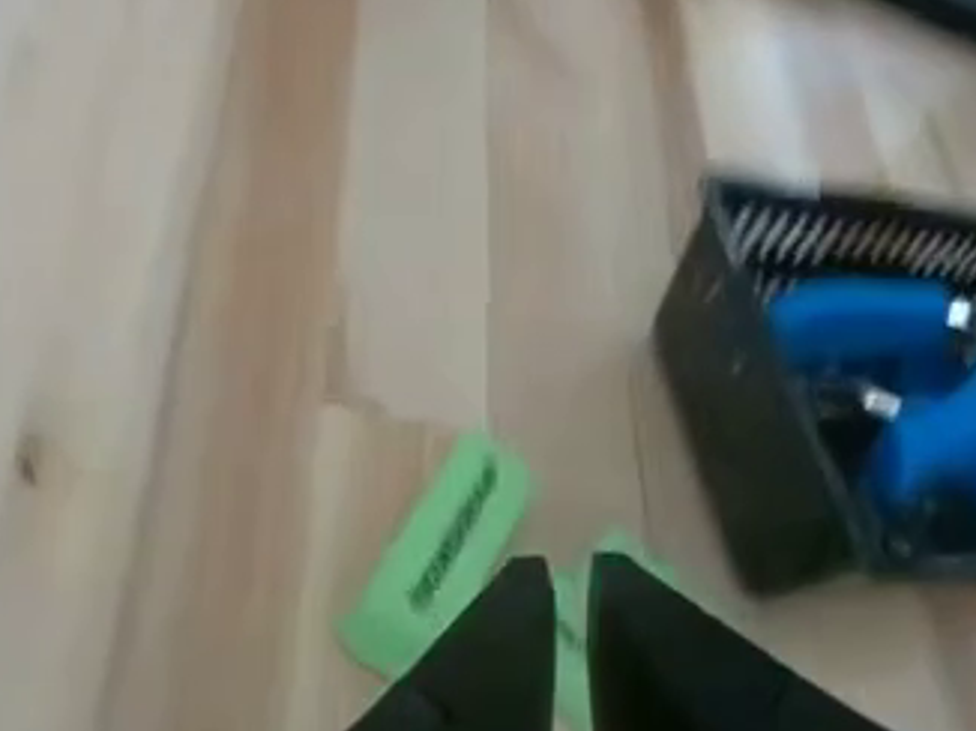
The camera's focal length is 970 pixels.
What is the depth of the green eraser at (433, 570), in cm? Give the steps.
Physical size ≈ 5.9 cm
Edges: (370, 665), (510, 456)
Size in pixels = √((510 - 370)² + (665 - 456)²) = 252 px
Distance from the camera = focal length · physical size / size in pixels = 970 · 5.9 / 252 = 22.7 cm
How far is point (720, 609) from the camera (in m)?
0.25
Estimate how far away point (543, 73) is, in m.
0.33
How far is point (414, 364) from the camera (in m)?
0.25
